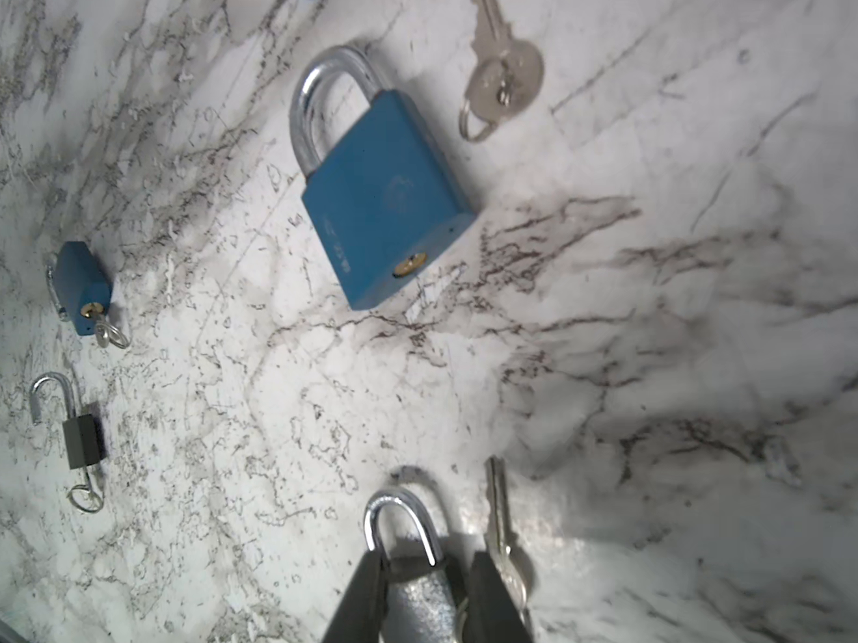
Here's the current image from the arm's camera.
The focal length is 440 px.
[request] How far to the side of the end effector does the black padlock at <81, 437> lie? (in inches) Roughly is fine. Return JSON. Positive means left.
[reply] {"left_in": 8}
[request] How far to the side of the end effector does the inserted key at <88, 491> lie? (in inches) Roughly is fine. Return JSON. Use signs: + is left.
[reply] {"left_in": 9}
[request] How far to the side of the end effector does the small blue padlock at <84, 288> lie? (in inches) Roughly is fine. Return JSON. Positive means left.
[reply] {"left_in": 7}
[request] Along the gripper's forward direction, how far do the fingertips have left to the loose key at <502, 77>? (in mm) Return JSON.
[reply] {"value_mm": 63}
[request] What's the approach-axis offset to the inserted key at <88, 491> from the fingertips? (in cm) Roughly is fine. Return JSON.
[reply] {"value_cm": 15}
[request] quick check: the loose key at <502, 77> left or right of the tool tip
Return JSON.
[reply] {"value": "right"}
